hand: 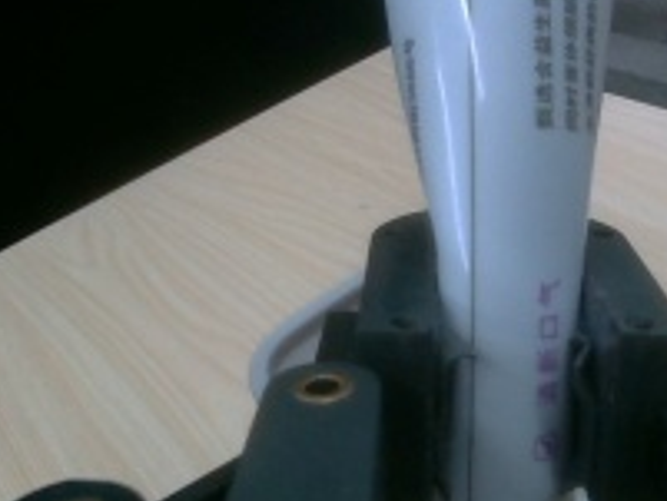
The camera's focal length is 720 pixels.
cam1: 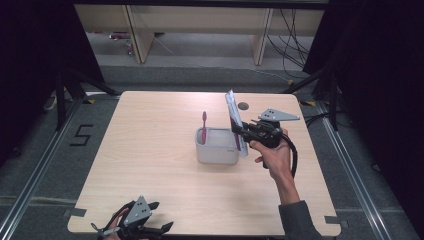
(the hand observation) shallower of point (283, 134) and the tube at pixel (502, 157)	the tube at pixel (502, 157)
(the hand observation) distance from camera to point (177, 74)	637 mm
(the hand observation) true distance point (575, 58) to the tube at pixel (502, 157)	14 mm
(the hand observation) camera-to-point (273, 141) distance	579 mm
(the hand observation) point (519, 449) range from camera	85 mm
